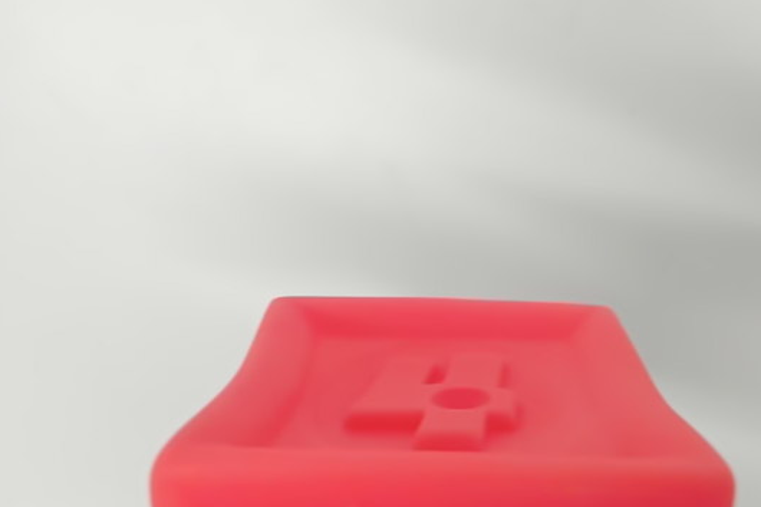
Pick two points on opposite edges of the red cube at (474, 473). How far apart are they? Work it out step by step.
True size ≈ 5.5 cm
Endpoints: (154, 473), (730, 473)
Size in the image = 730 − 154 = 576 px
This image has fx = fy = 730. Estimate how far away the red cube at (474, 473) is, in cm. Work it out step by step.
Depth = focal length × true size / size in the image = 730 × 5.5 / 576 = 7.0 cm
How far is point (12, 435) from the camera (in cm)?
27.6
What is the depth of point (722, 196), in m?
0.25
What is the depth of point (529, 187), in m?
0.25
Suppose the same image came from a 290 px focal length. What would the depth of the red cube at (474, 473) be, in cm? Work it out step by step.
Depth = focal length × true size / size in the image = 290 × 5.5 / 576 = 2.8 cm
